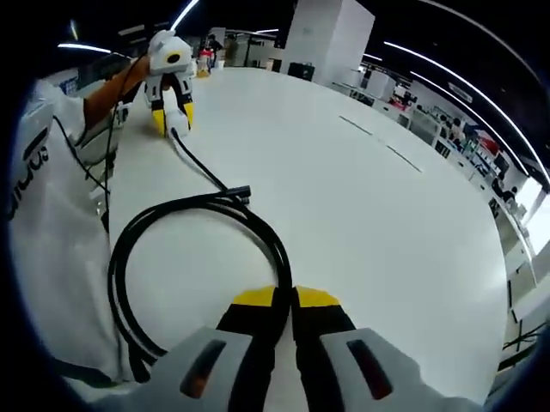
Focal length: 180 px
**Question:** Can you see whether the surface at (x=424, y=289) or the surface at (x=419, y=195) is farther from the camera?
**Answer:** The surface at (x=419, y=195)

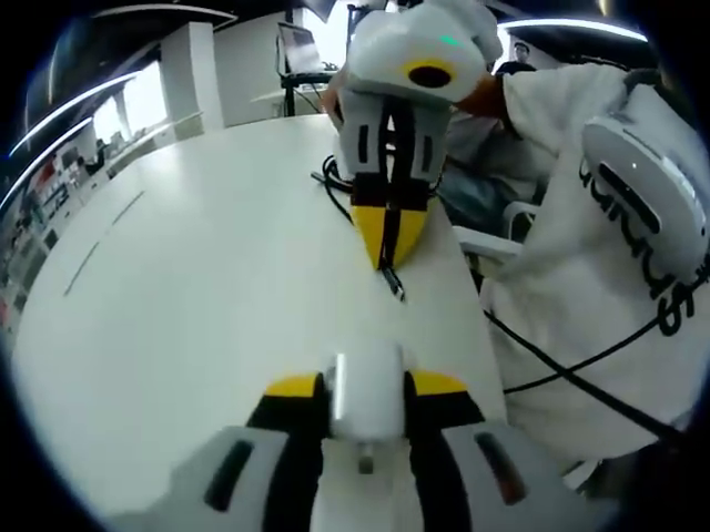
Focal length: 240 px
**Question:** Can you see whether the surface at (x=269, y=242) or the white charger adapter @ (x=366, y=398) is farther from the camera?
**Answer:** The surface at (x=269, y=242)

